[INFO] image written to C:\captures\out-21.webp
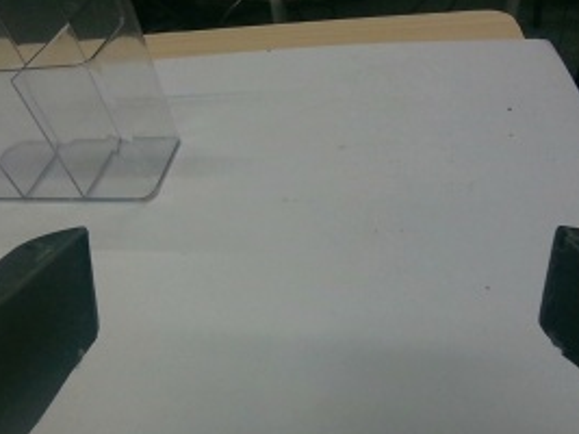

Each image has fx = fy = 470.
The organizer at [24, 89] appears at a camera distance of 8.8 in.
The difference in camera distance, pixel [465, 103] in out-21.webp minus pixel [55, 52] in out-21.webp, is 2.3 in.
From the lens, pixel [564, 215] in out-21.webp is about 8.8 in away.
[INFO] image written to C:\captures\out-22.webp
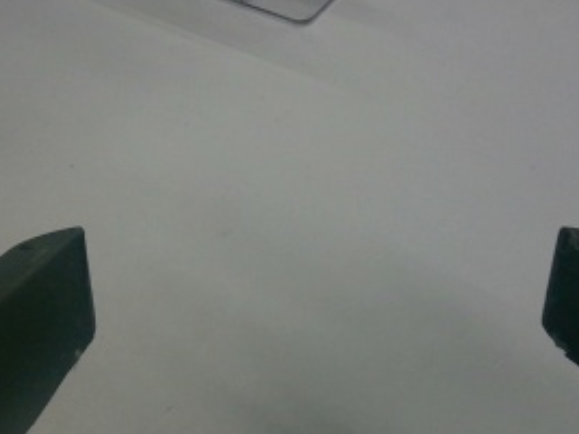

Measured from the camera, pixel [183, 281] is 6.6 in away.
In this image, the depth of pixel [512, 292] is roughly 6.6 in.
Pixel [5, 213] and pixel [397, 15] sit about 8.8 in from each other.
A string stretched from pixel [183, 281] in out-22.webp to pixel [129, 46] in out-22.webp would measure 5.8 in.
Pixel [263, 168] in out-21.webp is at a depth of 10.8 in.
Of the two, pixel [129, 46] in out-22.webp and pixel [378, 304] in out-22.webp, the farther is pixel [129, 46] in out-22.webp.
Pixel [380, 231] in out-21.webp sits 9.1 in from the camera.
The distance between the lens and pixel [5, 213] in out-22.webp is 7.2 in.
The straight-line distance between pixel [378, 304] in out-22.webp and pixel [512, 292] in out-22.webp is 1.9 in.
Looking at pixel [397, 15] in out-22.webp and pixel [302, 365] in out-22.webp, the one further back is pixel [397, 15] in out-22.webp.
